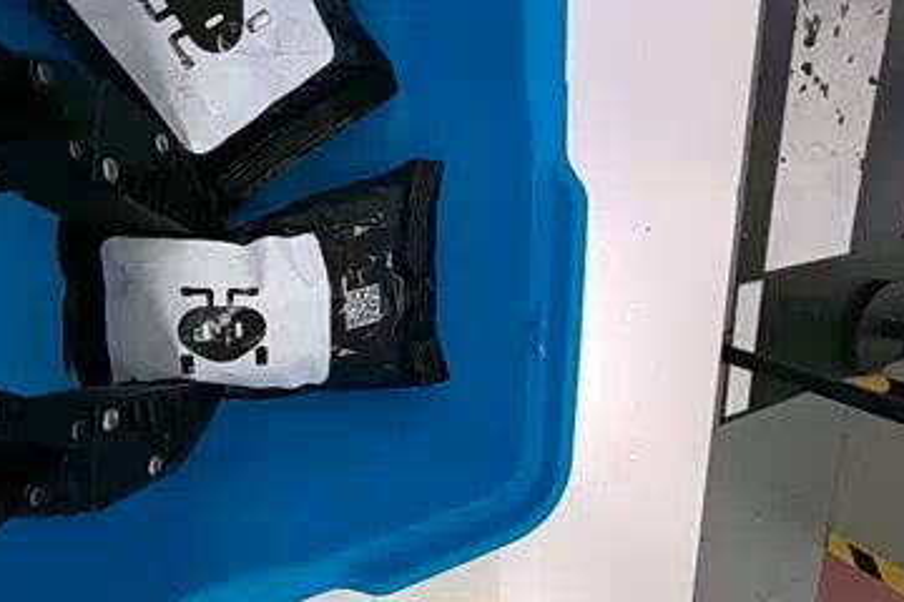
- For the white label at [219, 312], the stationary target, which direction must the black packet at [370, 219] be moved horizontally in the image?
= left
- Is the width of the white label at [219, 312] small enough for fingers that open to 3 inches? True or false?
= true
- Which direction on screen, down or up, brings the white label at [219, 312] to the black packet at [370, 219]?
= up
